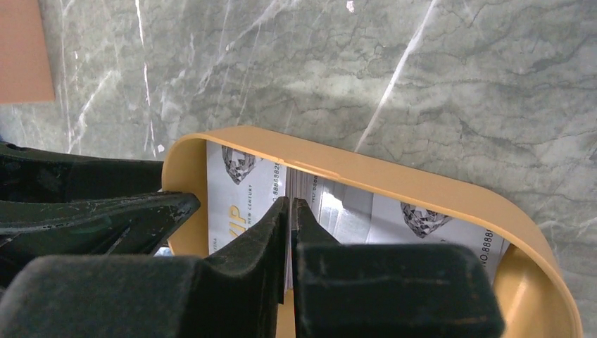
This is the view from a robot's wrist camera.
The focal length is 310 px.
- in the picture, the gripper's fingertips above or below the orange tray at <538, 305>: above
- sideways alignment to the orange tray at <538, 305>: right: 9.0 cm
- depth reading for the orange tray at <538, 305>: 10.8 cm
